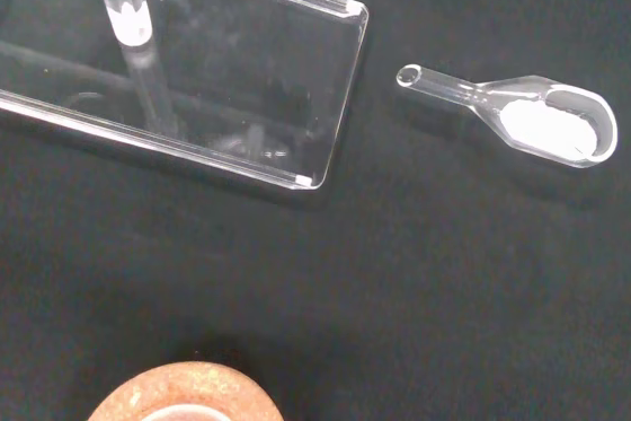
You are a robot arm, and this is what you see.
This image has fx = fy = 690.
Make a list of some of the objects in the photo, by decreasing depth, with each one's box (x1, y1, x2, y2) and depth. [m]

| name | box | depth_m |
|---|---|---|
| glass weighing funnel | [397, 64, 617, 168] | 0.322 |
| orange round object | [89, 362, 283, 421] | 0.246 |

